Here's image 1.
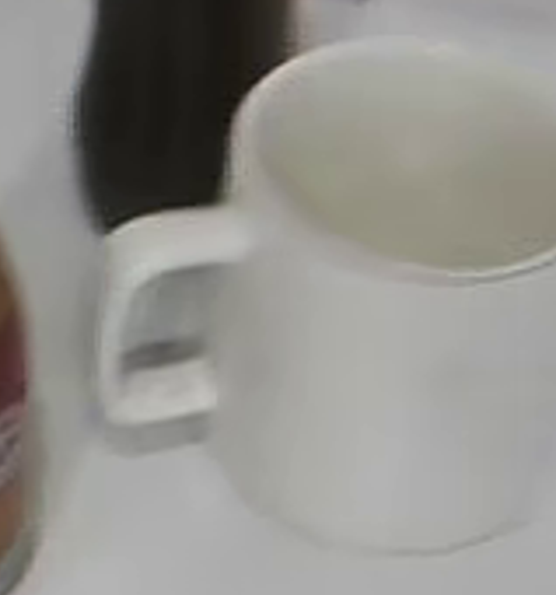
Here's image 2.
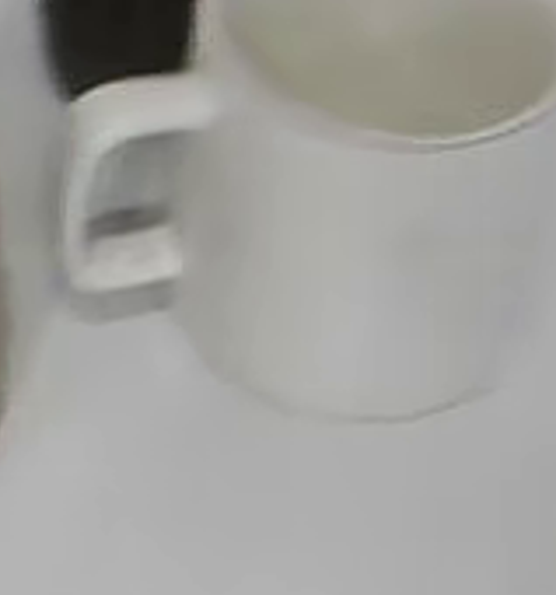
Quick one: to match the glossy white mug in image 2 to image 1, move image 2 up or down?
Down

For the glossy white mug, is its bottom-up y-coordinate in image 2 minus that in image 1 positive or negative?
Positive

